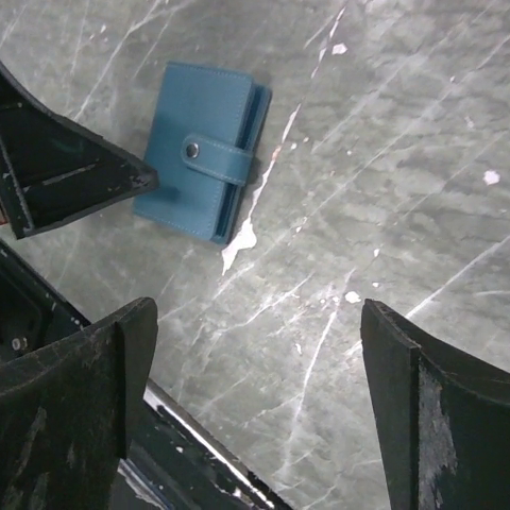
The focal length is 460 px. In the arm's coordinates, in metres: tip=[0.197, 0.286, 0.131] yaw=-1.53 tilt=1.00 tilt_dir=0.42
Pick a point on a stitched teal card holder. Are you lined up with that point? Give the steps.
Stitched teal card holder: pixel (213, 100)
Going straight down, the gripper lands at: (376, 292)
Gap right in the image ≈ -0.094 m
Gap up in the image ≈ 0.116 m
Image right, in the arm's axes = (cos(yaw), sin(yaw)) = (cos(-1.53), sin(-1.53)) = (0.041, -0.999)
Image up, in the arm's axes = (-sin(yaw), cos(yaw)) = (0.999, 0.041)
Move = gap right × image right + gap up × image up = -0.094 × (0.041, -0.999) + 0.116 × (0.999, 0.041) = (0.112, 0.099) m
Target = tip + move = (0.197, 0.286) + (0.112, 0.099) = (0.309, 0.385) m
Length of the move = √(0.112² + 0.099²) = 0.149 m
Lined up (within 0.02 m)? 0.149 ≥ 0.02, so no
